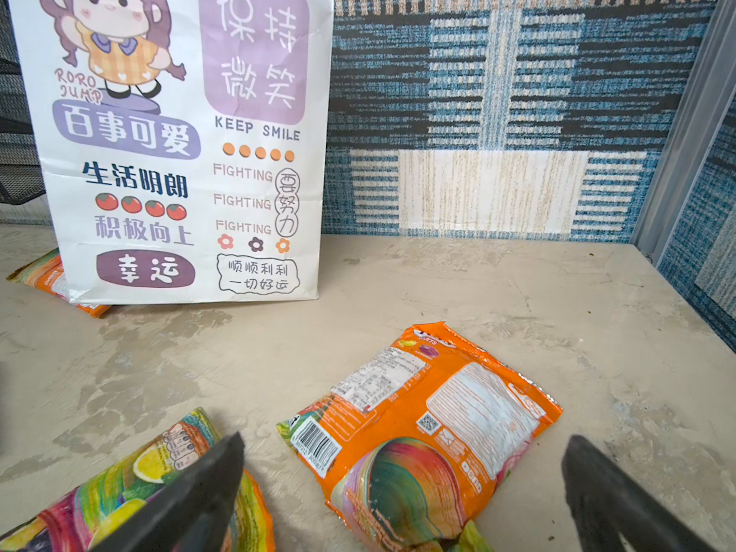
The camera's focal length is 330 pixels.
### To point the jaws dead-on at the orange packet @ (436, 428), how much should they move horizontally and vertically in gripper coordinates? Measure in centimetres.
2 cm to the right, 8 cm down

